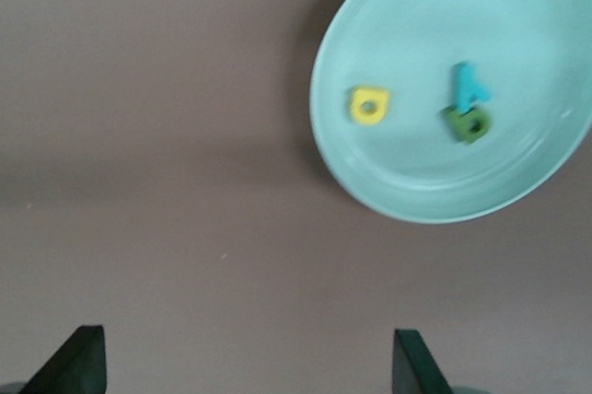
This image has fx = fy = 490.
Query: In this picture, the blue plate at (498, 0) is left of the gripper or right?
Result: right
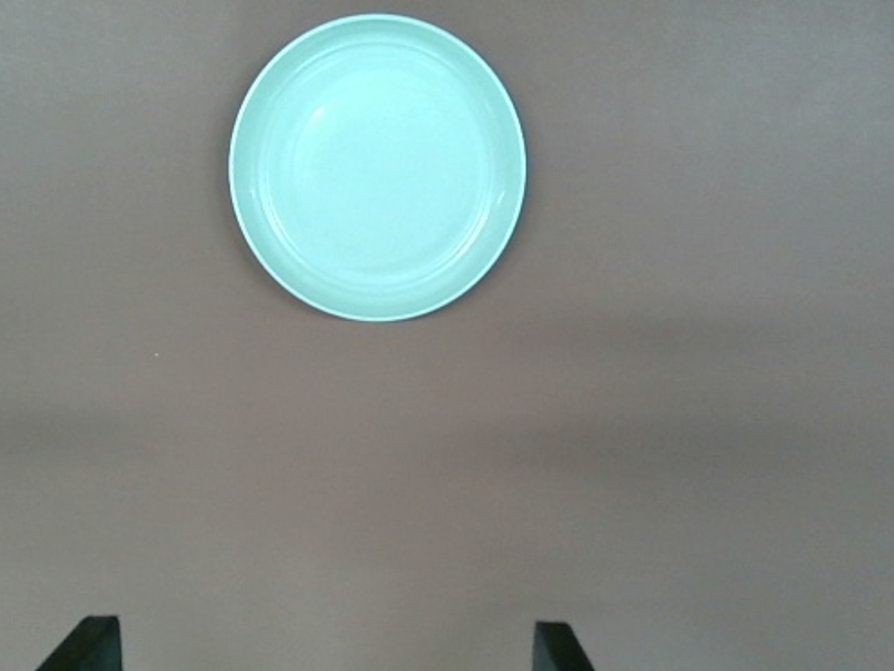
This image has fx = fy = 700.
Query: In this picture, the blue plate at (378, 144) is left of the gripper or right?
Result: right
